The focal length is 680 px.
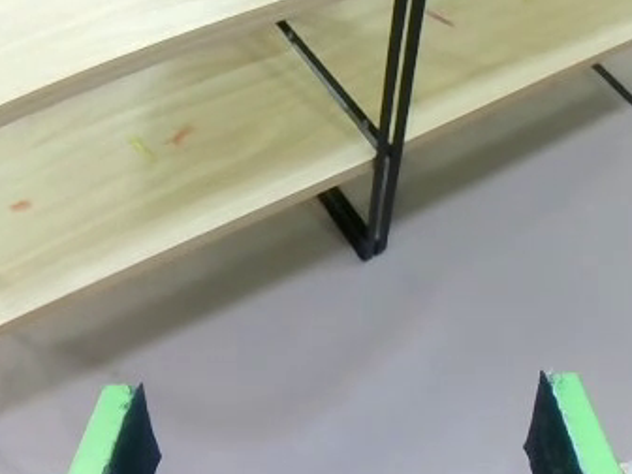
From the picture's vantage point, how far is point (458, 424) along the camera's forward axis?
0.58 meters

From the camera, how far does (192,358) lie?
0.61 m

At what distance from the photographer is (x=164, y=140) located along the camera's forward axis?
1.761ft

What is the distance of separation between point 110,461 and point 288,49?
0.53m

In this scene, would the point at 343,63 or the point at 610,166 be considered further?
the point at 610,166

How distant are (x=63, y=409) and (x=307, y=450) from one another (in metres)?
0.23

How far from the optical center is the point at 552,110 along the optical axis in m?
0.77

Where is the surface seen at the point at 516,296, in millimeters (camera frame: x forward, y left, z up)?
(643, -195, -58)

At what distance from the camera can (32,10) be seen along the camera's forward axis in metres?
0.35

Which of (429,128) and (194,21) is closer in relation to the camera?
(194,21)

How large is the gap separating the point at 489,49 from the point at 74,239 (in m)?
0.39

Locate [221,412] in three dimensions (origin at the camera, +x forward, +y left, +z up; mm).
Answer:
(583, 84, -155)

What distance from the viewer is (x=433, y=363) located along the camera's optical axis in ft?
1.99

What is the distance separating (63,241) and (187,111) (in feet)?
0.50

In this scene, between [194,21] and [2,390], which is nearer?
[194,21]

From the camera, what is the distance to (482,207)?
27.34 inches

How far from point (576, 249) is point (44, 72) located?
542 millimetres

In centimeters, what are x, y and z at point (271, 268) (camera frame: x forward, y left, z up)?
(65.7, 4.3, -3.0)

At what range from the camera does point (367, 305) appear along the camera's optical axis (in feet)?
2.09

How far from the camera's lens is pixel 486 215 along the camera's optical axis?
2.260 ft

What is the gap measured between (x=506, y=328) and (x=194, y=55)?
0.39m

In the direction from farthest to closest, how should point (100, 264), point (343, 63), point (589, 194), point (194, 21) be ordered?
1. point (589, 194)
2. point (343, 63)
3. point (100, 264)
4. point (194, 21)

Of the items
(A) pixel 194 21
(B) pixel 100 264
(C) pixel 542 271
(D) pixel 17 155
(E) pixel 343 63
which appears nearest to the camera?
(A) pixel 194 21
